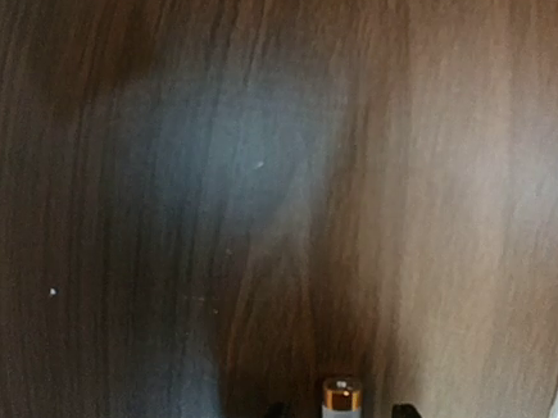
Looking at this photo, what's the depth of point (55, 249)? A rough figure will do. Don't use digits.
twelve centimetres
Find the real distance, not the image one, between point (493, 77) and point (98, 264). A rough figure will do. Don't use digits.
twelve centimetres
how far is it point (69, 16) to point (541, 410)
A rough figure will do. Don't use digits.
nineteen centimetres
